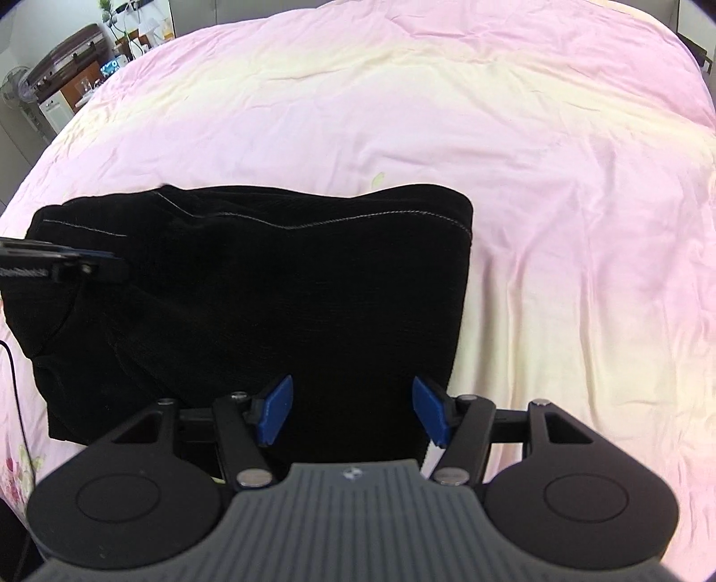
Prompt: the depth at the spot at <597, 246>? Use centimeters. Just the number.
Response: 23.4

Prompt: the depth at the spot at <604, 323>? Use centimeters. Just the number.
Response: 20.6

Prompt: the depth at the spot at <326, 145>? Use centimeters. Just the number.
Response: 34.8

